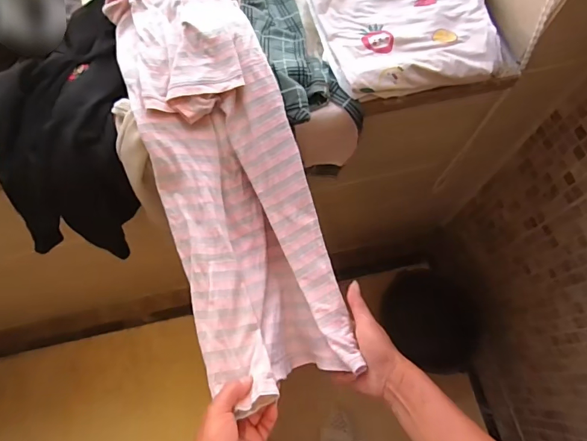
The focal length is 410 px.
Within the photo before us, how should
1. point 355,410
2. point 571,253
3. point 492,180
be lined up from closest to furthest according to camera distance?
point 571,253, point 492,180, point 355,410

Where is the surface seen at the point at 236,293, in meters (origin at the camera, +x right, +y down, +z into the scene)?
(-0.077, 0.095, 0.555)

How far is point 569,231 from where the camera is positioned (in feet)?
3.072

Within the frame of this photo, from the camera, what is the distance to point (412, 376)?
503 millimetres

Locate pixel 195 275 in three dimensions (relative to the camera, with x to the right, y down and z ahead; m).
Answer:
(-0.133, 0.072, 0.553)

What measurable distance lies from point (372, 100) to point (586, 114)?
47.8 cm

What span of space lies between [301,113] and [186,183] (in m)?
0.204

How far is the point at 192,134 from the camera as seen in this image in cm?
59.9

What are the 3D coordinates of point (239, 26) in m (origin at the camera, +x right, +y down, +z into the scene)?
(-0.086, -0.307, 0.618)

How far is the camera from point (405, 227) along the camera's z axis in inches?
64.88

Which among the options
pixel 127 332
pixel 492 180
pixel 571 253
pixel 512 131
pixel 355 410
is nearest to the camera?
pixel 571 253

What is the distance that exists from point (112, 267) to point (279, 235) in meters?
1.355

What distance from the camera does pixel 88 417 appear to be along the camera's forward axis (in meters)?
1.544

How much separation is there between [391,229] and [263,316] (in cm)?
117.2

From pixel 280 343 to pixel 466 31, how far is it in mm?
577

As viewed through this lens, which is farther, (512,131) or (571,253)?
(512,131)

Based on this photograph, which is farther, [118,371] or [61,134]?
[118,371]

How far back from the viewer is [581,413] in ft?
3.513

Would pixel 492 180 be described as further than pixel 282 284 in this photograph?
Yes

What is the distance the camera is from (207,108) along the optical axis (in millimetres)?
593

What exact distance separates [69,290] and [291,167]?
1.526 meters

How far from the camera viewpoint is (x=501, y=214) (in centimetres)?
117.7

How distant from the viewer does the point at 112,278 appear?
1735mm
